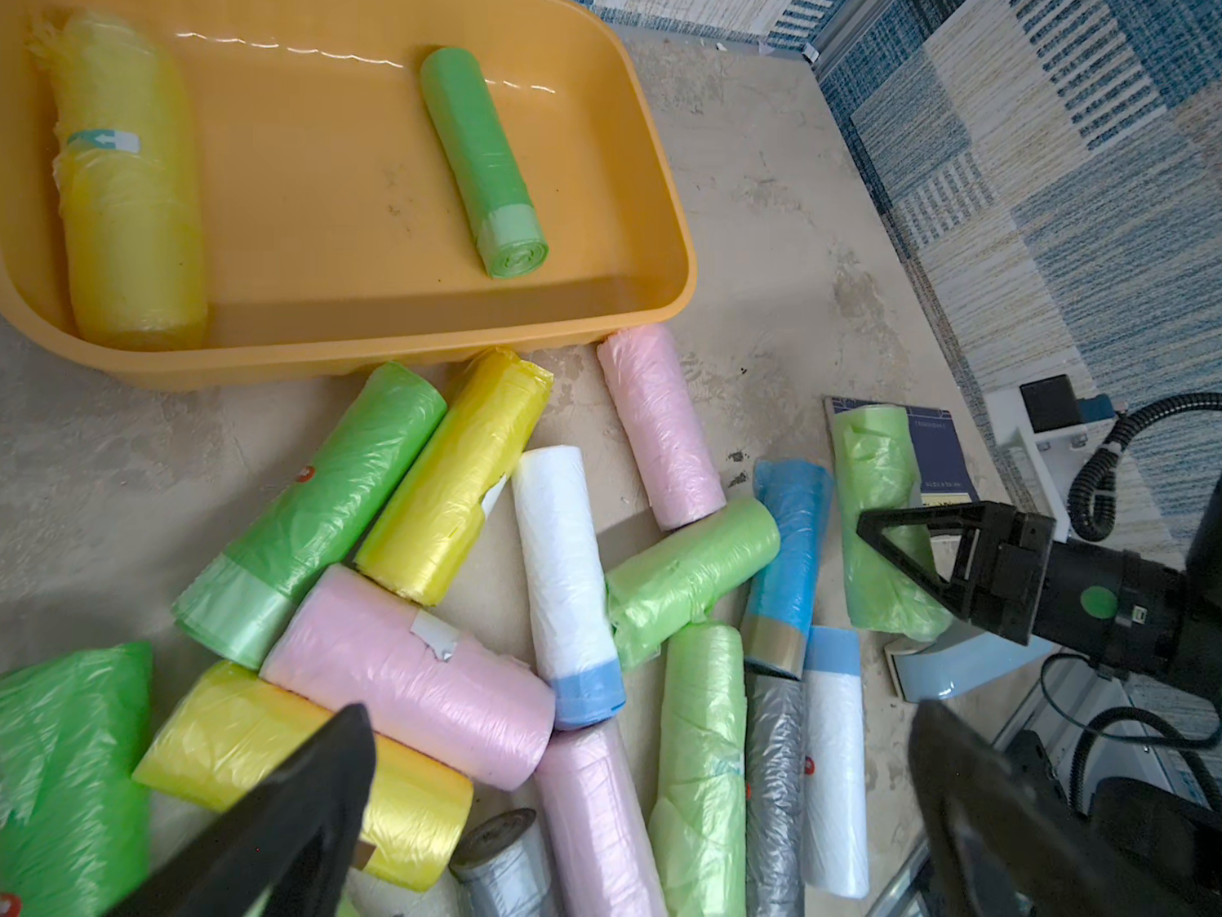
Would turning the camera left swing it away from or toward the yellow roll at (x=418, y=544)? toward
Relative to the yellow roll at (x=418, y=544), is steering to the right a move toward or away from it? away from
